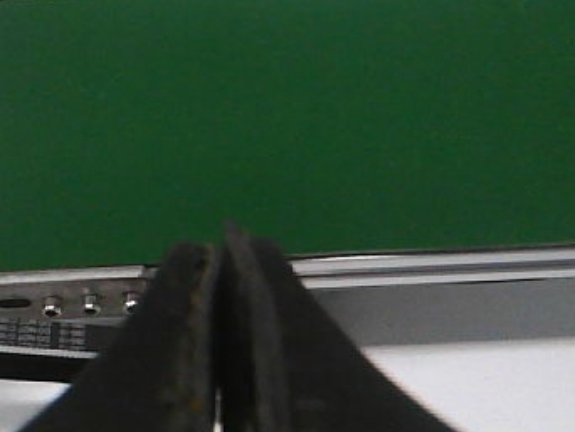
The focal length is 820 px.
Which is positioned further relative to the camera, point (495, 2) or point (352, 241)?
point (495, 2)

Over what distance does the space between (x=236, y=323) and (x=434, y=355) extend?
266mm

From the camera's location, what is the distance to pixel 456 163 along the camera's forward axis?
0.33m

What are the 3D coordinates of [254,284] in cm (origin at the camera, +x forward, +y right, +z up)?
(9.7, -0.4, -0.8)

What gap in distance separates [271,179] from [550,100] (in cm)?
12.3

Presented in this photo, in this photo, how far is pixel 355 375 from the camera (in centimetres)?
7.7

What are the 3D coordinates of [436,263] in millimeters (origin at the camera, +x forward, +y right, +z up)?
(308, 53, -16)

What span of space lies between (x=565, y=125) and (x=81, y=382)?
0.30 m

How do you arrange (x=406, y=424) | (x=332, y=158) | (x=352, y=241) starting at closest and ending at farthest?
(x=406, y=424), (x=352, y=241), (x=332, y=158)

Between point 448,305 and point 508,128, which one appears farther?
point 448,305

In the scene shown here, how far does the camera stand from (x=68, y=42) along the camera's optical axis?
14.01 inches

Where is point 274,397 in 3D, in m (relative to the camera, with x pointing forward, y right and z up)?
(0.074, -0.001, -0.015)

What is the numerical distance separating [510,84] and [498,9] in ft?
0.16

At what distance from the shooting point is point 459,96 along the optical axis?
34.8 cm

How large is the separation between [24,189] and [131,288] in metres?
0.06

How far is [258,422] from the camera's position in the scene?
0.08 meters

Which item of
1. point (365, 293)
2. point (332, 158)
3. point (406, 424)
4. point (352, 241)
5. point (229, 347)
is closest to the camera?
point (406, 424)

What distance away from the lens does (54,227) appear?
30.1cm

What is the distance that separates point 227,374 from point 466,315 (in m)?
0.28

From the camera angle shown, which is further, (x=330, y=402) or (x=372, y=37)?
(x=372, y=37)

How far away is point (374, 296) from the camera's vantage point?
372mm

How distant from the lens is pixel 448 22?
0.37 m

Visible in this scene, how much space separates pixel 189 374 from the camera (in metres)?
0.08
